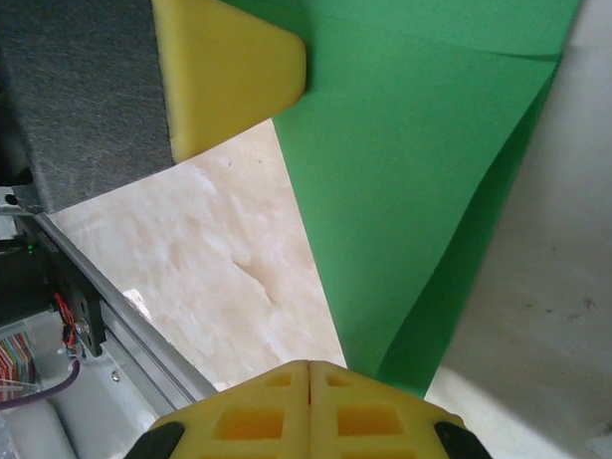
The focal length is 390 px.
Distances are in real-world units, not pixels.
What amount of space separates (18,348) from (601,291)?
853 millimetres

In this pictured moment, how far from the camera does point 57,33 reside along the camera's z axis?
0.237 ft

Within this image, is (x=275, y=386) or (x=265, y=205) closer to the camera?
(x=275, y=386)

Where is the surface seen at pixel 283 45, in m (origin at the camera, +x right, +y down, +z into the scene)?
(-0.005, -0.043, 0.091)

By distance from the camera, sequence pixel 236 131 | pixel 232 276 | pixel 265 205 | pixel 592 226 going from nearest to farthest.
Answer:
pixel 592 226 → pixel 236 131 → pixel 265 205 → pixel 232 276

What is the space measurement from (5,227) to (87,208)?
12.86 inches

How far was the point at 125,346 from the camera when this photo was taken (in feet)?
0.96

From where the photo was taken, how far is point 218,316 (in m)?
0.17

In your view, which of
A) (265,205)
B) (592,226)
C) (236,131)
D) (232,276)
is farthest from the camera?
(232,276)

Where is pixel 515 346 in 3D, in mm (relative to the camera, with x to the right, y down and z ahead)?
(46, 26, 85)

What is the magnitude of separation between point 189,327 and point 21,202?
0.12m

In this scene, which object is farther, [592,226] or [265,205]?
[265,205]

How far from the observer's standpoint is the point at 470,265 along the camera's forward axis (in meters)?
0.09

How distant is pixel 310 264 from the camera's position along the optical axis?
0.12 metres

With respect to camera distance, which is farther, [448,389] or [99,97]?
[448,389]

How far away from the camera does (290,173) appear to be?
118mm

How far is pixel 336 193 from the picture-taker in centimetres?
10.7

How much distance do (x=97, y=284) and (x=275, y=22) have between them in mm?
265

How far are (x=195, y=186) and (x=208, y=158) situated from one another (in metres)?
0.02

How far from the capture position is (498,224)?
3.17 inches

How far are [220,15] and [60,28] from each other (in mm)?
29

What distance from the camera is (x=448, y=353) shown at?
97 millimetres

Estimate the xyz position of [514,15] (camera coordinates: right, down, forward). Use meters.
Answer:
(0.037, -0.038, 0.068)
